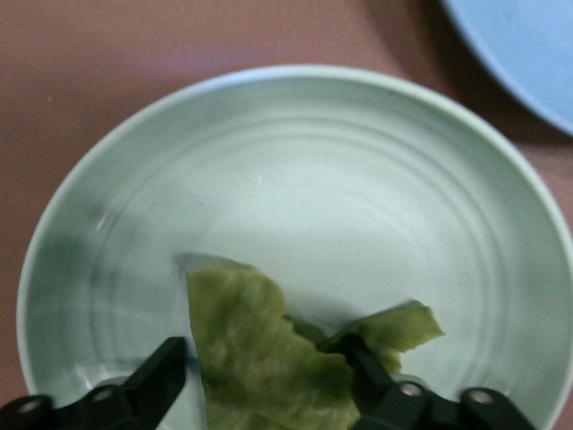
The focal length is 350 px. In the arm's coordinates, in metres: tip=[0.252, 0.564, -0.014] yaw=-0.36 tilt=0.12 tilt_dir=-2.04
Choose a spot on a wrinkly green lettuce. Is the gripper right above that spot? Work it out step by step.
Wrinkly green lettuce: at (260, 359)
Where the gripper would land: (265, 342)
Gap right in the picture ≈ -0.001 m
Gap up in the picture ≈ 0.010 m (measured parallel to the ground, though from here the point appears below the landing spot)
Picture right, in the arm's axes = (cos(yaw), sin(yaw)) = (cos(-0.36), sin(-0.36)) = (0.936, -0.352)
Picture up, in the arm's axes = (-sin(yaw), cos(yaw)) = (0.352, 0.936)
Move = gap right * picture right + gap up * picture up = -0.001 * (0.936, -0.352) + 0.010 * (0.352, 0.936) = (0.003, 0.010) m
Goal = tip + move = (0.252, 0.564) + (0.003, 0.010) = (0.255, 0.574) m
Distance to move = sqrt(0.003^2 + 0.010^2) = 0.010 m
Lined up (within 0.02 m)? 0.010 < 0.02, so yes
